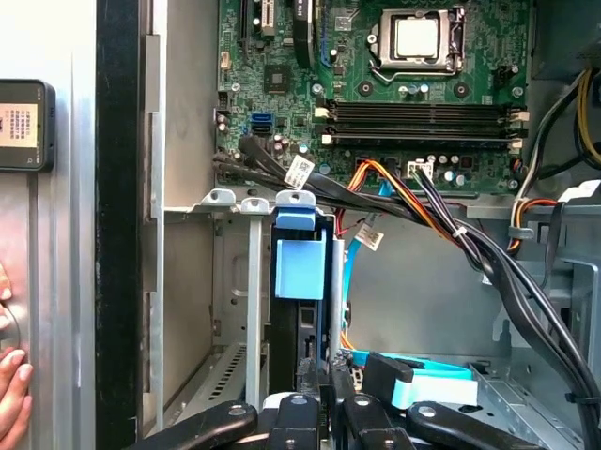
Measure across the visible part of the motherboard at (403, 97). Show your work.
True size ≈ 24.2 cm
Opposite edges: (219, 97), (526, 97)
Apparent size = 526 − 219 = 307 px
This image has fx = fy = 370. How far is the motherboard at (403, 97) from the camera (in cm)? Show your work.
Depth = focal length × true size / apparent size = 370 × 24.2 / 307 = 29.2 cm
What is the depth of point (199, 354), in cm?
27.7
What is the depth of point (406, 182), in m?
0.294
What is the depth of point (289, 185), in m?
0.242
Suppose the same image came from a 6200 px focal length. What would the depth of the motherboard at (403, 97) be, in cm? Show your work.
Depth = focal length × true size / apparent size = 6200 × 24.2 / 307 = 488.7 cm
